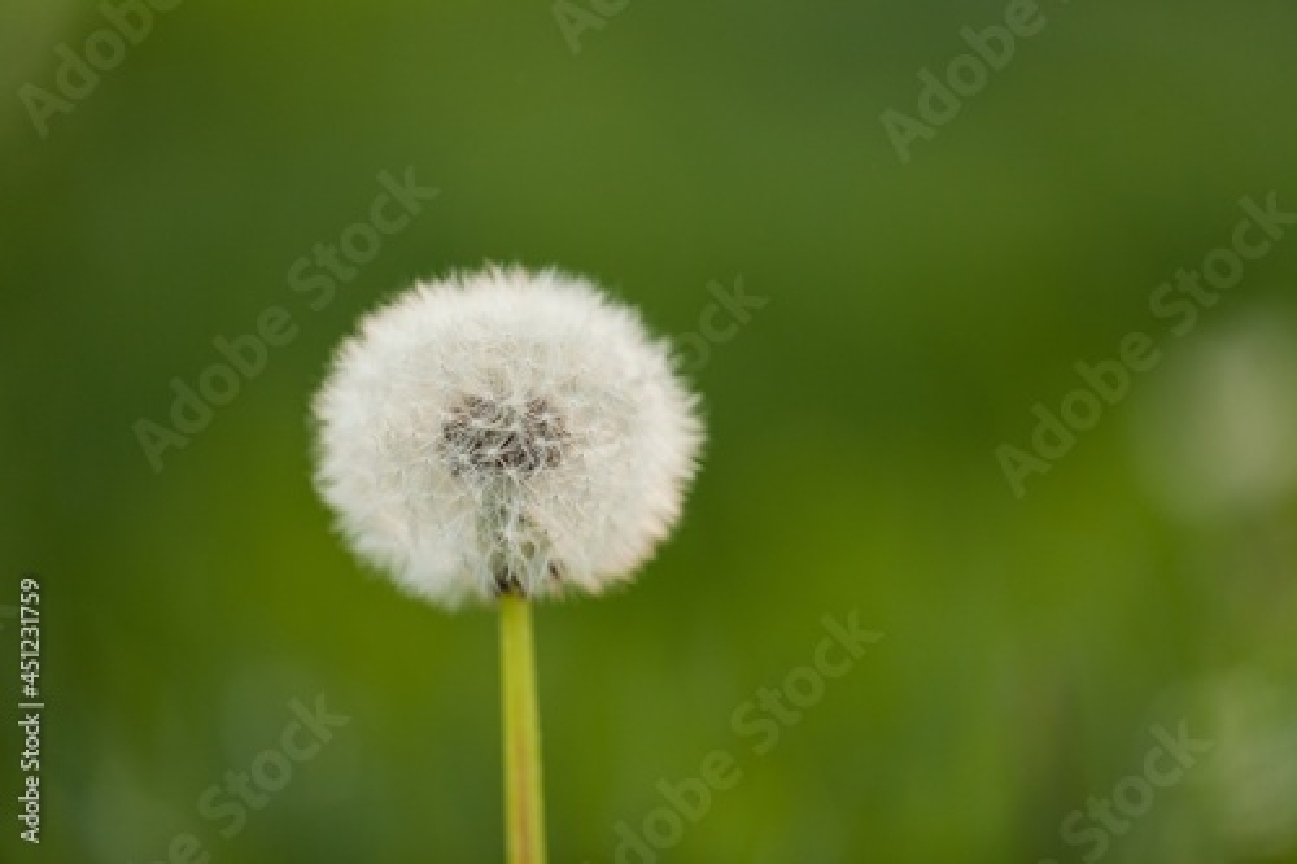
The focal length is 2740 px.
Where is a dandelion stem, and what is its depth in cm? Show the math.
Position in the image: (520, 732)
Endpoints: (514, 590), (527, 862)
Span in the image = sqrt((527 - 514)^2 + (862 - 590)^2) = 272 px
True span: about 3.0 cm
Depth = focal length * true span / span in the image = 2740 * 3.0 / 272 = 30.2 cm
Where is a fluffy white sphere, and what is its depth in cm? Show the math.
Position in the image: (507, 439)
Endpoints: (320, 434), (699, 439)
Span in the image = sqrt((699 - 320)^2 + (439 - 434)^2) = 379 px
True span: about 4.6 cm
Depth = focal length * true span / span in the image = 2740 * 4.6 / 379 = 33.3 cm
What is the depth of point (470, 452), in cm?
33.0
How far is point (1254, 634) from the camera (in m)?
0.489
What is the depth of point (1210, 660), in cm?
48.9
